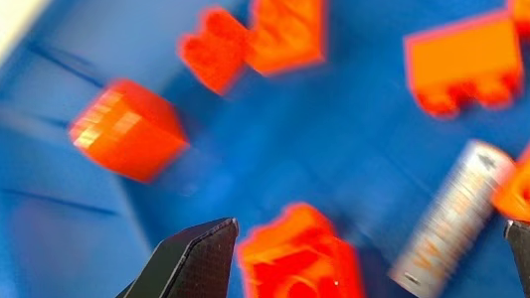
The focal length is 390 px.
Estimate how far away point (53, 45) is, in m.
0.164
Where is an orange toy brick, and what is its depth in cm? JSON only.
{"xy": [128, 130], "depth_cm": 16.3}
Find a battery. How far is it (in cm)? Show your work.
Pixel: (448, 228)
Edge pixels: (410, 291), (498, 149)
Span in the image = sqrt((498 - 410)^2 + (291 - 149)^2) = 167 px
Physical span ≈ 4.6 cm
Depth = focal length * physical span / span in the image = 390 * 4.6 / 167 = 10.7 cm
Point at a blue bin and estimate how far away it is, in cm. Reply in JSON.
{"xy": [333, 135], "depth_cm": 14.5}
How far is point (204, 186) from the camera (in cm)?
16.9
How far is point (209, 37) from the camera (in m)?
0.173
